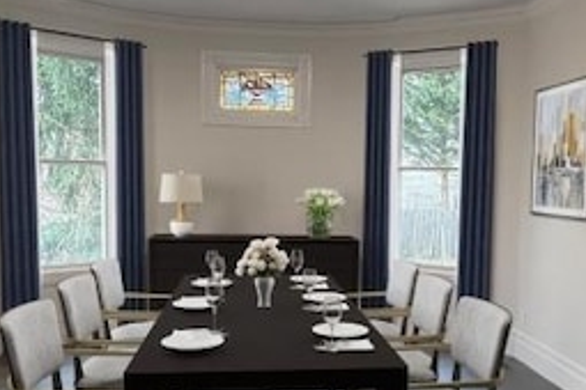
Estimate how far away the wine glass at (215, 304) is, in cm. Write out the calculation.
Edges: (216, 274), (216, 330)
Physical span ≈ 26.6 cm
Apparent span = 330 − 274 = 56 px
Focal length ≈ 700 px
Distance = focal length × physical span / apparent span = 700 × 26.6 / 56 = 332.5 cm
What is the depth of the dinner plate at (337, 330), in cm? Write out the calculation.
Edges: (312, 326), (368, 334)
Physical span ≈ 22.5 cm
Apparent span = √((368 − 312)² + (334 − 326)²) = 57 px
Distance = focal length × physical span / apparent span = 700 × 22.5 / 57 = 276.3 cm
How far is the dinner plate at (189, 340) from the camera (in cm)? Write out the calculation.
Edges: (160, 342), (225, 338)
Physical span ≈ 24.3 cm
Apparent span = √((225 − 160)² + (342 − 338)²) = 65 px
Distance = focal length × physical span / apparent span = 700 × 24.3 / 65 = 261.7 cm
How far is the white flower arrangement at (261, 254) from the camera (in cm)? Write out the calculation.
Edges: (236, 262), (289, 262)
Physical span ≈ 27.4 cm
Apparent span = 289 − 236 = 53 px
Distance = focal length × physical span / apparent span = 700 × 27.4 / 53 = 361.9 cm
